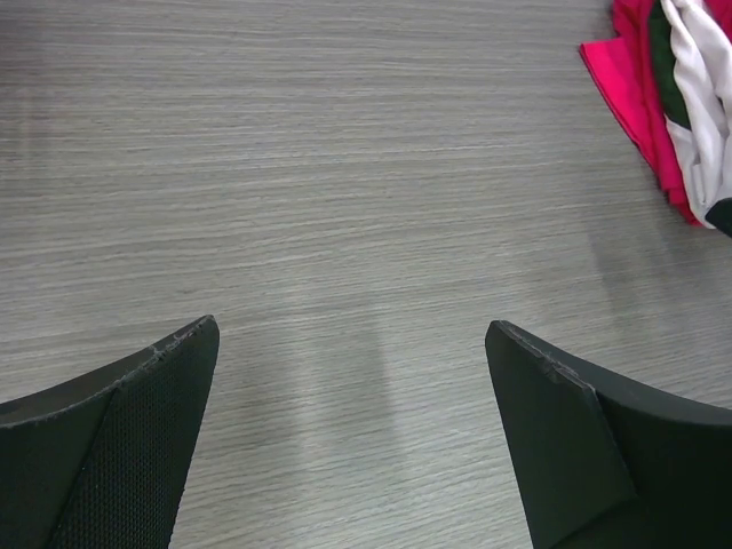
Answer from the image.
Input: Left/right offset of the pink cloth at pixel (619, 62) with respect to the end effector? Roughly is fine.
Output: Probably 0.22m to the right.
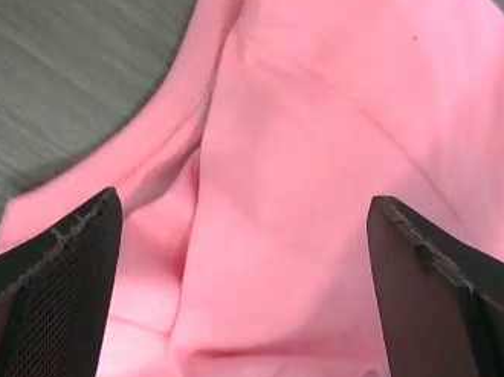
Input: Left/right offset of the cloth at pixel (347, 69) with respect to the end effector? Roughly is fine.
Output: Probably 0.03m to the right.
